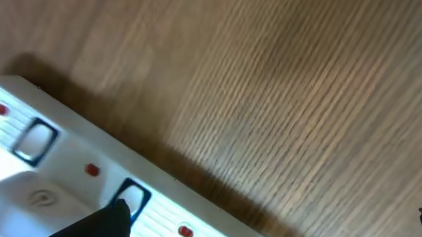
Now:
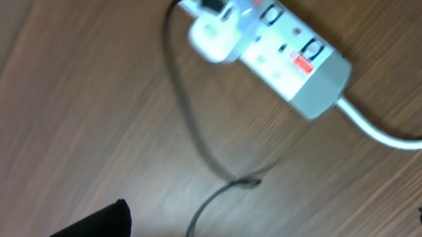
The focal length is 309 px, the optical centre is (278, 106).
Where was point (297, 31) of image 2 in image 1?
[186, 232]
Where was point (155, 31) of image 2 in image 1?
out of view
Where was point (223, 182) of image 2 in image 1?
out of view
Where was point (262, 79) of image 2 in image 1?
out of view
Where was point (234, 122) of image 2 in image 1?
out of view
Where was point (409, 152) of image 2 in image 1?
out of view
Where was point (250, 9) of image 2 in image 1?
out of view
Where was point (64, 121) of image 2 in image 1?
out of view
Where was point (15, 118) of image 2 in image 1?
out of view
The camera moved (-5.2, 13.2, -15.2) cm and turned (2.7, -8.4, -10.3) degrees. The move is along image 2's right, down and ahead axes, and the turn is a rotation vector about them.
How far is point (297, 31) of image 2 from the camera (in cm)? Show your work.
Same point in image 1: (186, 232)
Lens distortion: small
With the camera's turn undone = (186, 232) rotated by (-2.7, 8.4, 10.3) degrees = (210, 230)
Parallax in y = 230 - 31 = 199 px
Pixels from centre = 230 - 106 = 124 px
Depth = (focal length * move down - pixels from centre * move ahead) / parallax = (309 * 13.2 - 124 * (-15.2)) / 199 = (4078.8 - (-1884.8)) / 199 = 5963.6 / 199 = 30.0 cm
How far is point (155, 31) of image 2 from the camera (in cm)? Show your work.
Same point in image 1: out of view, so can't triangulate
Estimated depth: about 37.7 cm
